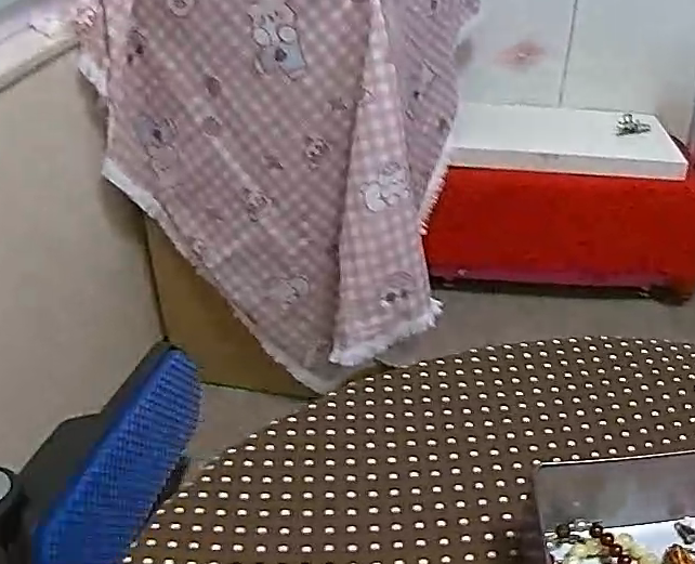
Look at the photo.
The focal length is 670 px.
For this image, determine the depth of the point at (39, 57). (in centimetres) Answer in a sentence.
Along the camera's viewing axis, the point at (39, 57) is 82.5 centimetres out.
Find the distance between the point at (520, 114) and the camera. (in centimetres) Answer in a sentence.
The point at (520, 114) sits 158.2 centimetres from the camera.
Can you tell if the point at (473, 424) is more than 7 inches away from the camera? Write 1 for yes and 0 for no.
1
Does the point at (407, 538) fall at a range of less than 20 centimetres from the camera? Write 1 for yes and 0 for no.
0
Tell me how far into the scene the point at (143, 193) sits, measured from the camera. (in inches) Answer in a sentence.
Looking through the camera, the point at (143, 193) is about 43.0 inches away.
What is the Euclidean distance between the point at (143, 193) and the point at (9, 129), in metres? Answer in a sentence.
The straight-line distance between the point at (143, 193) and the point at (9, 129) is 0.324 metres.
